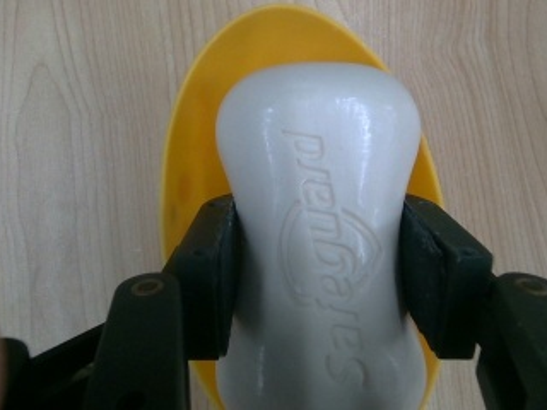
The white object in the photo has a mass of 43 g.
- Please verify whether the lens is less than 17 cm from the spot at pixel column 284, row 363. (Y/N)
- Y
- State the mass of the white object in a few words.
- 43 g
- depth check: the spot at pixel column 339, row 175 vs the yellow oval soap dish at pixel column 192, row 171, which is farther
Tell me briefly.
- The yellow oval soap dish at pixel column 192, row 171, it's more distant.
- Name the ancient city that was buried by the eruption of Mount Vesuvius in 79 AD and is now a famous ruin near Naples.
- Pompeii
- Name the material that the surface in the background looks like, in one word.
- Wood
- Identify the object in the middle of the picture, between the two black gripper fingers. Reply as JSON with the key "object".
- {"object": "bar of soap"}
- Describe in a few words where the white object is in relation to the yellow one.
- On top of the yellow one
